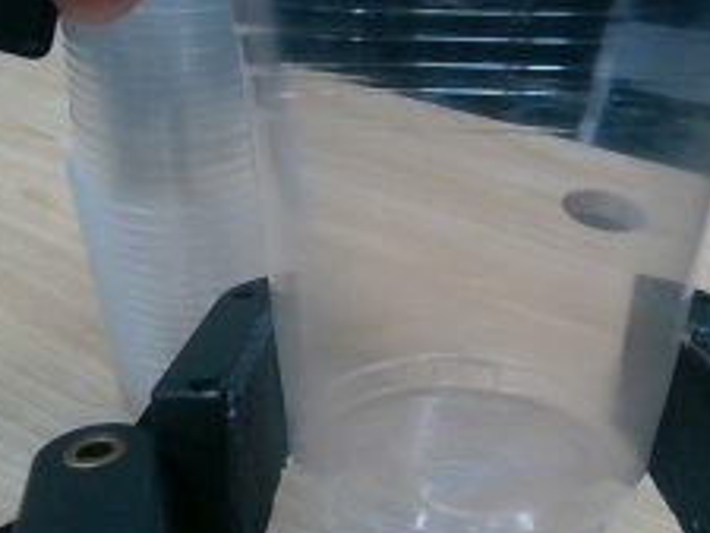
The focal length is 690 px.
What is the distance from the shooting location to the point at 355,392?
8.0 cm

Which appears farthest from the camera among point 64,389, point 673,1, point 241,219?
point 64,389

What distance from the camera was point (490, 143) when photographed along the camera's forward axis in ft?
0.212

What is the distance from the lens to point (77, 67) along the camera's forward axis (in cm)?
18.7

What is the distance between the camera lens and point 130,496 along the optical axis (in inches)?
2.50

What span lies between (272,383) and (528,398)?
3.2 cm

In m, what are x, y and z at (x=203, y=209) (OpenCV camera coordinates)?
(-0.043, -0.016, 0.200)

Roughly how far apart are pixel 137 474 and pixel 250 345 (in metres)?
0.022

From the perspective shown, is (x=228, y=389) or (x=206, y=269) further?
(x=206, y=269)

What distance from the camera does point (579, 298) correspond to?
0.233ft

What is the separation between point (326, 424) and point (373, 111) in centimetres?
3.9

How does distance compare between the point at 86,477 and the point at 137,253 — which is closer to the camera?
the point at 86,477

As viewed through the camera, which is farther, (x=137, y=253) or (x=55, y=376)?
(x=55, y=376)

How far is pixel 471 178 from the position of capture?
0.066 m

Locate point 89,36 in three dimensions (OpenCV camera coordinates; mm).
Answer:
(-67, -58, 180)

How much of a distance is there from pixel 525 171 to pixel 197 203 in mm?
147

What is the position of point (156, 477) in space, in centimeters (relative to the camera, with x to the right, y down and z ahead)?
(-1.9, 2.1, 6.7)

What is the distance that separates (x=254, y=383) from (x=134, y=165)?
0.130 meters

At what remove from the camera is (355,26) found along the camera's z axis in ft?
0.205

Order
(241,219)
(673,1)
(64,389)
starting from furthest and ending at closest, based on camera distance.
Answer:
(64,389), (241,219), (673,1)

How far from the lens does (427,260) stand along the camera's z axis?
70 millimetres

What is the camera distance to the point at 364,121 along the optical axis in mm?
66

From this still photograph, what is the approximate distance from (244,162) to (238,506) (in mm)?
137
